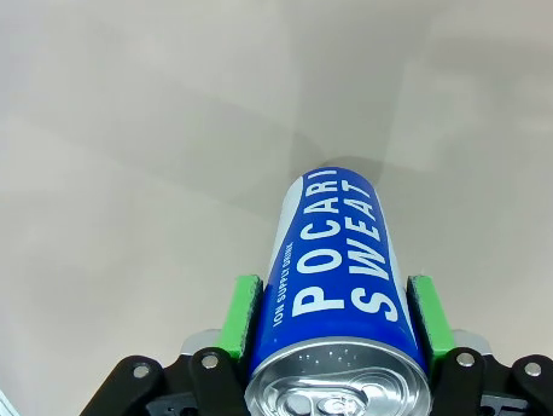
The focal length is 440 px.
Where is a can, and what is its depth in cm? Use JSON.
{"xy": [336, 387], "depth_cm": 10.1}
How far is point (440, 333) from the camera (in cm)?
11.3
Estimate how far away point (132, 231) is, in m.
0.238
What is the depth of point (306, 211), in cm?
16.6
